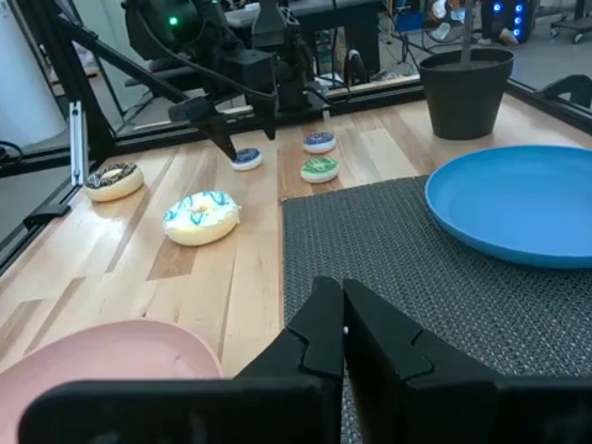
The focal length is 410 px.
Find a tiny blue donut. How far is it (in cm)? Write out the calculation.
Pixel: (321, 141)
Endpoints: (304, 143), (336, 143)
Apparent size = 336 - 304 = 32 px
Real size ≈ 4.8 cm
Depth = focal length × real size / apparent size = 410 × 4.8 / 32 = 61.5 cm
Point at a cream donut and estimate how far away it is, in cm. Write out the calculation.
Pixel: (200, 217)
Endpoints: (165, 230), (237, 206)
Apparent size = √((237 - 165)² + (230 - 206)²) = 76 px
Real size ≈ 7.9 cm
Depth = focal length × real size / apparent size = 410 × 7.9 / 76 = 42.6 cm
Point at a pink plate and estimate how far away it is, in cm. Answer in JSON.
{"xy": [130, 349], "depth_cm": 30.3}
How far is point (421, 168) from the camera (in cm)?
50.7
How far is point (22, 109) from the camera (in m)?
3.128
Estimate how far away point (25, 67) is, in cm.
307.8
